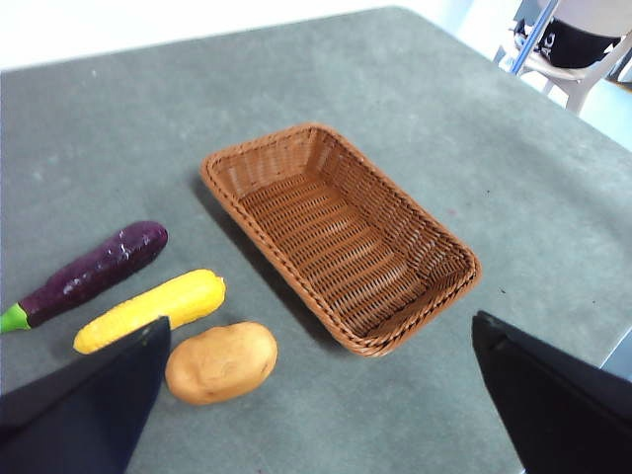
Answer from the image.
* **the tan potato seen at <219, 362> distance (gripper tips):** 25.5 cm.
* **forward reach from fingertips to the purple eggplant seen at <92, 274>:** 26.7 cm.
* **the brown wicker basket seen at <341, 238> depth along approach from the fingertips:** 39.6 cm.
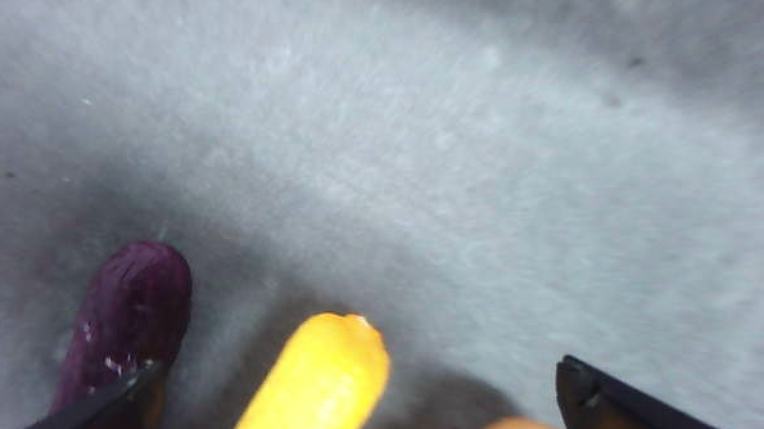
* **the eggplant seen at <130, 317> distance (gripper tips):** 14.3 cm.
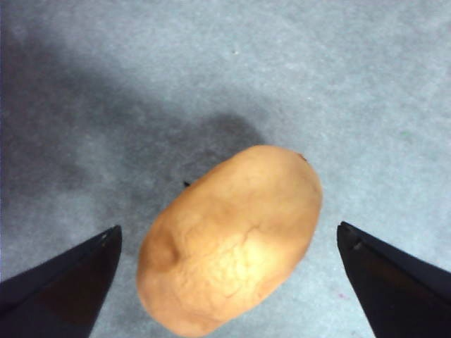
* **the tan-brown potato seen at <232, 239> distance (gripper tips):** 1.4 cm.
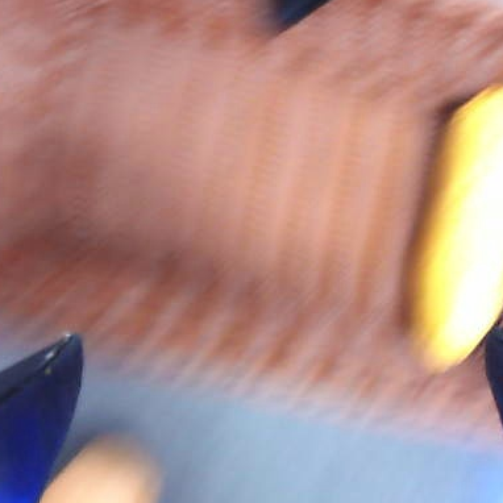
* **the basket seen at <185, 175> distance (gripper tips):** 22.4 cm.
